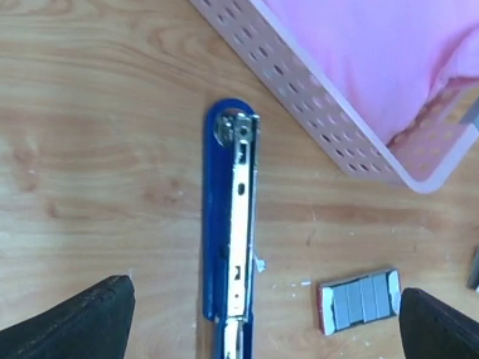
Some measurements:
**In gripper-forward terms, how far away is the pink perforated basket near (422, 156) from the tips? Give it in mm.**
Something like 174 mm.

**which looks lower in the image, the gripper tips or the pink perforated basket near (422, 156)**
In the image, the gripper tips appear lower than the pink perforated basket near (422, 156).

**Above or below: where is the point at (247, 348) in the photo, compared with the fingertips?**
In the photo, the point at (247, 348) is below the fingertips.

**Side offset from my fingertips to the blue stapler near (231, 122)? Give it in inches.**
1.0 in to the left, more or less.

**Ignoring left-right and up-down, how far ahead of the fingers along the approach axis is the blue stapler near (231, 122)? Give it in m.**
Around 0.181 m to go.

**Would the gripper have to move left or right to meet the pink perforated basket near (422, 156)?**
Looks like right.

